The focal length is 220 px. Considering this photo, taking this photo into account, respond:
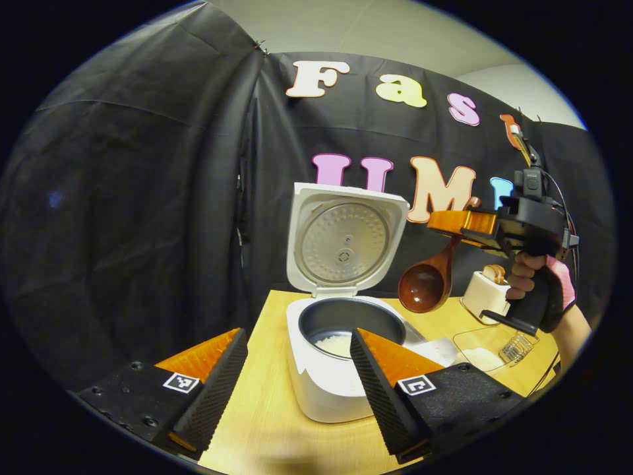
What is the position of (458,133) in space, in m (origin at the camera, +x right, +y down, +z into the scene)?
(0.629, -0.510, 0.651)

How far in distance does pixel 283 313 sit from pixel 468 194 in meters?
0.882

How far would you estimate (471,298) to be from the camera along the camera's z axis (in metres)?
0.615

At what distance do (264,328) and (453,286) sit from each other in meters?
0.801

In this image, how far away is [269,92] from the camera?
69.4cm

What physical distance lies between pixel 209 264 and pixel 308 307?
1.417 feet

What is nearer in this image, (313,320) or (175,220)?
(313,320)

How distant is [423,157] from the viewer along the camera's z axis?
0.698 metres

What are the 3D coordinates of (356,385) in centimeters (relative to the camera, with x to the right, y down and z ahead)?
(4.7, 17.9, 17.0)

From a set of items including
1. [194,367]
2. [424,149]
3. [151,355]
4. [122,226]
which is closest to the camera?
[194,367]

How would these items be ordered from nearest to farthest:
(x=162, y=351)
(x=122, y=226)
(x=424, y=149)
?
(x=122, y=226) < (x=162, y=351) < (x=424, y=149)

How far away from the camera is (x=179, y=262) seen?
50.4cm

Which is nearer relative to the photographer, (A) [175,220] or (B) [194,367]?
(B) [194,367]

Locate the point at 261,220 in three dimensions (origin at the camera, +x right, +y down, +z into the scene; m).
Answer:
(-0.202, -0.074, 0.754)

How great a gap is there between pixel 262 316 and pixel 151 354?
0.367 m

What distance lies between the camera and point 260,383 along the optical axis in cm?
29.8

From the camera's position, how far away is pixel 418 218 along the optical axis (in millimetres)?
761

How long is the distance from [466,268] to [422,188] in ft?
1.470

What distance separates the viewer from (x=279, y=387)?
0.294m

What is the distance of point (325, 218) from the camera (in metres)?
0.368

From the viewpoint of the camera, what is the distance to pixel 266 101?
690 millimetres

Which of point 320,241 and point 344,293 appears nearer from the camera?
point 320,241

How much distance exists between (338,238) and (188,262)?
47.1cm
